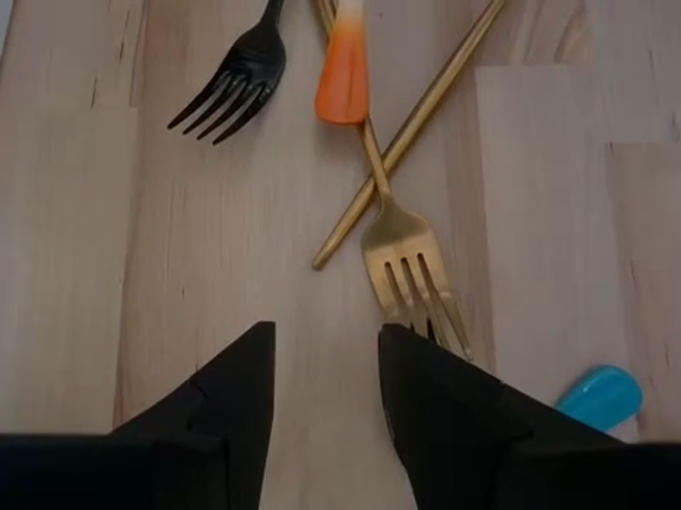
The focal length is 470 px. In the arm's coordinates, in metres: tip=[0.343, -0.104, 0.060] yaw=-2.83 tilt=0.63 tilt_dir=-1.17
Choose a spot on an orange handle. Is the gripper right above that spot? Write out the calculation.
Orange handle: at (342, 72)
Spot straight below the gripper: (333, 370)
Offset right in the image ≈ 0.006 m
Offset up in the image ≈ 0.107 m
Image right, in the arm's axes = (cos(yaw), sin(yaw)) = (cos(-2.83), sin(-2.83)) = (-0.952, -0.307)
Image up, in the arm's axes = (-sin(yaw), cos(yaw)) = (0.307, -0.952)
Move = offset right × image right + offset up × image up = 0.006 × (-0.952, -0.307) + 0.107 × (0.307, -0.952) = (0.027, -0.104) m
New position = tip + move = (0.343, -0.104) + (0.027, -0.104) = (0.370, -0.208) m
Distance to move = √(0.027² + (-0.104)²) = 0.107 m
Lined up (within 0.02 m)? 0.107 ≥ 0.02, so no
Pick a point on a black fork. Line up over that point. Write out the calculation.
Black fork: at (236, 85)
Spot straight below the gripper: (333, 370)
Offset right in the image ≈ -0.036 m
Offset up in the image ≈ 0.113 m
Image right, in the arm's axes = (cos(yaw), sin(yaw)) = (cos(-2.83), sin(-2.83)) = (-0.952, -0.307)
Image up, in the arm's axes = (-sin(yaw), cos(yaw)) = (0.307, -0.952)
Move = offset right × image right + offset up × image up = -0.036 × (-0.952, -0.307) + 0.113 × (0.307, -0.952) = (0.069, -0.097) m
New position = tip + move = (0.343, -0.104) + (0.069, -0.097) = (0.412, -0.201) m
Distance to move = √(0.069² + (-0.097)²) = 0.119 m
Lined up before the move (within 0.02 m)? 0.119 ≥ 0.02, so no
